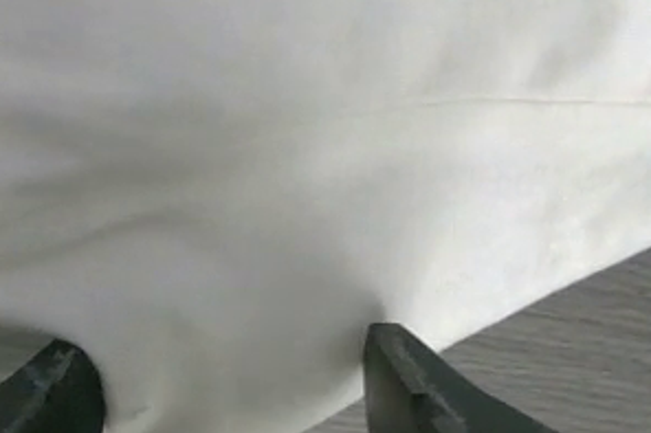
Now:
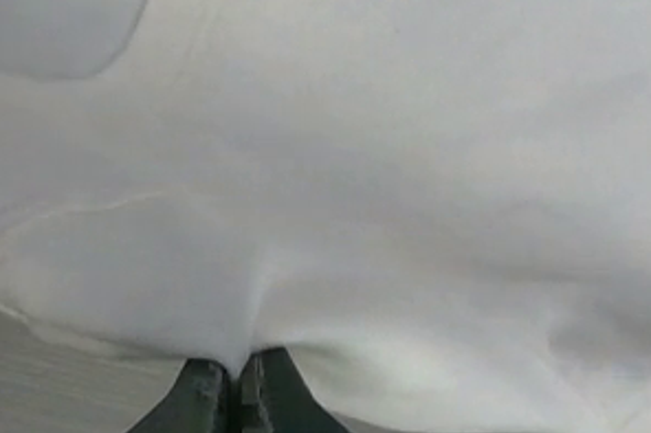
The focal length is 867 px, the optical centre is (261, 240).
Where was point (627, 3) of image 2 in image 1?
out of view
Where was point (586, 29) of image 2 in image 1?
out of view
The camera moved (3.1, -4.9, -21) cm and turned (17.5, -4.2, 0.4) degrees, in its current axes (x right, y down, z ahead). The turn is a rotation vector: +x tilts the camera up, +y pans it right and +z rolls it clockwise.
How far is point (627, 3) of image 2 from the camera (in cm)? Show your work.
In image 1: out of view, so can't triangulate
Depth ≈ 37.0 cm
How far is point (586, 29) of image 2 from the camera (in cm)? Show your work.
In image 1: out of view, so can't triangulate
Depth ≈ 36.7 cm
